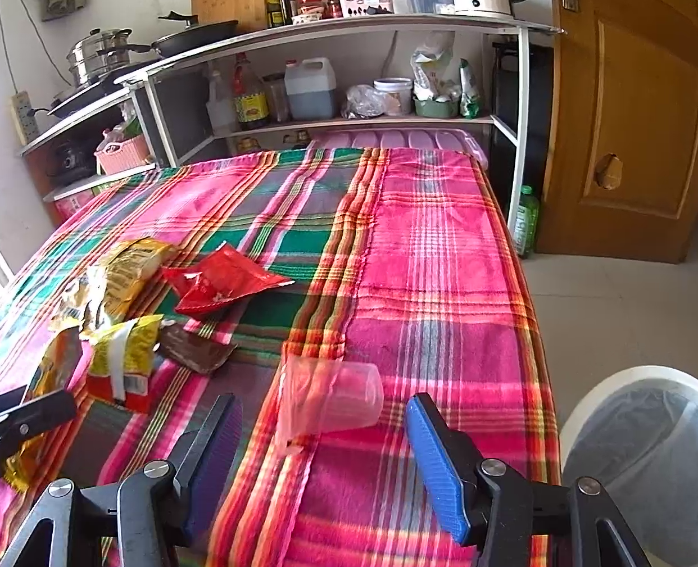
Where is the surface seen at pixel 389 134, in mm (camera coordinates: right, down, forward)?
(139, -496, 1075)

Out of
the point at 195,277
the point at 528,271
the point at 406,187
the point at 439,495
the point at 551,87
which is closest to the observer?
the point at 439,495

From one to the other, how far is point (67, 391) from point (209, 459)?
0.14m

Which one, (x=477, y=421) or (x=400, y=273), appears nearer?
(x=477, y=421)

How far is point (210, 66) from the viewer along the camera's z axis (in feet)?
3.23

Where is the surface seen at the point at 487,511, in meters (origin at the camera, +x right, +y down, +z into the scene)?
(0.033, 0.051, 0.062)

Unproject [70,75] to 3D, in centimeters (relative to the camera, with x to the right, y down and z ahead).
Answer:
(-120.5, -99.0, 95.6)

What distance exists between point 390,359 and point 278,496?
86 millimetres

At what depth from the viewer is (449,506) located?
0.07 meters

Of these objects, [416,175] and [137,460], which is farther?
[416,175]

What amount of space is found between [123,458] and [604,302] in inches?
46.19

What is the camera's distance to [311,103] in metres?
1.04

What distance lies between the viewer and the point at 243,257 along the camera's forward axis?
25.3 cm

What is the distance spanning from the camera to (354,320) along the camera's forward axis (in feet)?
0.64

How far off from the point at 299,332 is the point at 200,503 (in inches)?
5.16

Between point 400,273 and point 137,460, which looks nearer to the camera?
point 137,460

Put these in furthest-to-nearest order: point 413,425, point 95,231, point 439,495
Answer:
1. point 95,231
2. point 413,425
3. point 439,495

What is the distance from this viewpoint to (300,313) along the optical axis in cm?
20.4

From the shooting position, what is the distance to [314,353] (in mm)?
180

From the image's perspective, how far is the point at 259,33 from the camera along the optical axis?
2.123 ft

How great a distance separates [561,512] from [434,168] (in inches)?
13.94

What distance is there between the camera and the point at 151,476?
62mm

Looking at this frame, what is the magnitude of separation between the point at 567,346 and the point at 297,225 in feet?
2.64
